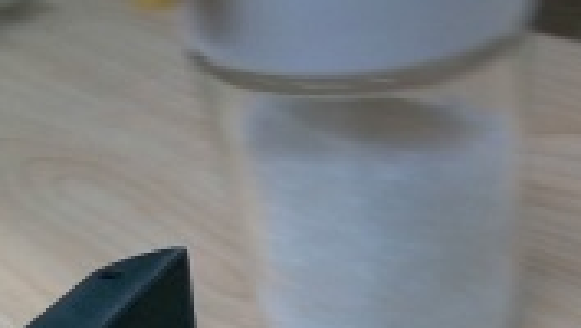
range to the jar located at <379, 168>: 10.4 centimeters.
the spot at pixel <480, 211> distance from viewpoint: 11.2 centimeters.
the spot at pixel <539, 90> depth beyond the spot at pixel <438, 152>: 11.4 centimeters.
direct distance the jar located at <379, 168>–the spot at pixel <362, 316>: 2.8 centimeters.
